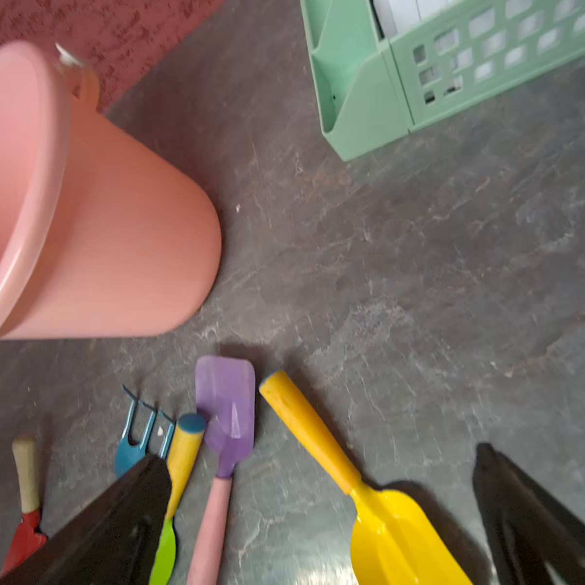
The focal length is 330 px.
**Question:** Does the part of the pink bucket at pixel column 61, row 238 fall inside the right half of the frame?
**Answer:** no

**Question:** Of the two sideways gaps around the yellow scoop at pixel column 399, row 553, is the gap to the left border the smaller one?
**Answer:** no

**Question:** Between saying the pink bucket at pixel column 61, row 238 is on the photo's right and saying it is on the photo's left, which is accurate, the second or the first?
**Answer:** the second

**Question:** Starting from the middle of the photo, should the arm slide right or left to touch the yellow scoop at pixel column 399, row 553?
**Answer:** right

